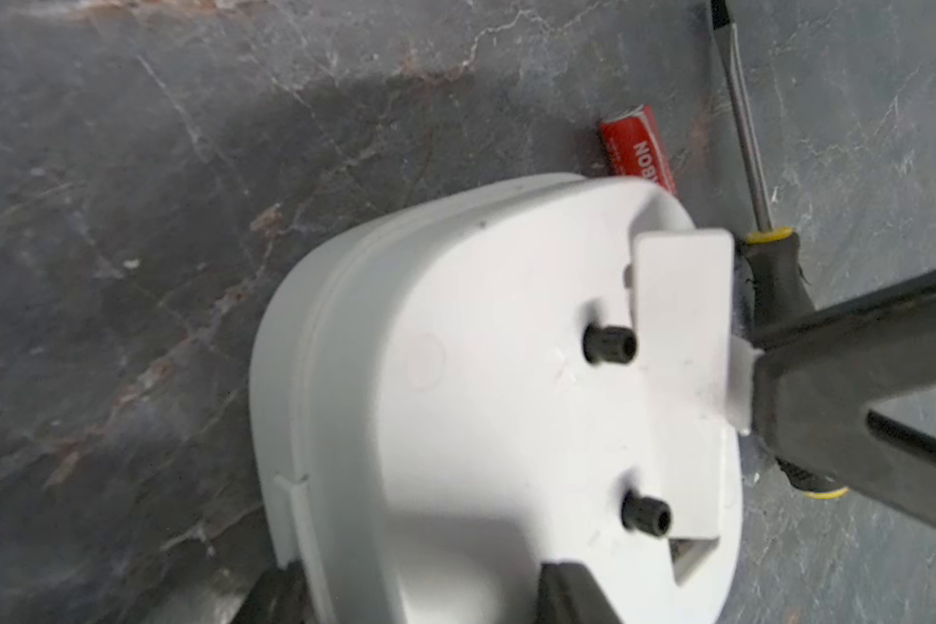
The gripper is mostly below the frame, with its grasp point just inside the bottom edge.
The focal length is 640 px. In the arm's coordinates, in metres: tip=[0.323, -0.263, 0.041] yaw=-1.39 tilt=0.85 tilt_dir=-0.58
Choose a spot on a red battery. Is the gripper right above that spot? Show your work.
Red battery: at (634, 150)
Where the gripper would land: (411, 607)
Offset right in the image ~ 0.088 m
Offset up in the image ~ 0.081 m
Image right, in the arm's axes = (cos(yaw), sin(yaw)) = (cos(-1.39), sin(-1.39)) = (0.180, -0.984)
Image up, in the arm's axes = (-sin(yaw), cos(yaw)) = (0.984, 0.180)
Move = offset right * image right + offset up * image up = 0.088 * (0.180, -0.984) + 0.081 * (0.984, 0.180) = (0.096, -0.072) m
Target = tip + move = (0.323, -0.263) + (0.096, -0.072) = (0.419, -0.335) m
Distance to move = sqrt(0.096**2 + (-0.072)**2) = 0.120 m
Lined up (within 0.02 m)? 0.120 >= 0.02, so no
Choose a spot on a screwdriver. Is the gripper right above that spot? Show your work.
Screwdriver: at (767, 236)
Where the gripper would land: (411, 607)
Offset right in the image ~ 0.157 m
Offset up in the image ~ 0.065 m
Image right, in the arm's axes = (cos(yaw), sin(yaw)) = (cos(-1.39), sin(-1.39)) = (0.180, -0.984)
Image up, in the arm's axes = (-sin(yaw), cos(yaw)) = (0.984, 0.180)
Move = offset right * image right + offset up * image up = 0.157 * (0.180, -0.984) + 0.065 * (0.984, 0.180) = (0.092, -0.143) m
Target = tip + move = (0.323, -0.263) + (0.092, -0.143) = (0.415, -0.406) m
Distance to move = sqrt(0.092**2 + (-0.143)**2) = 0.170 m
Lined up (within 0.02 m)? 0.170 >= 0.02, so no
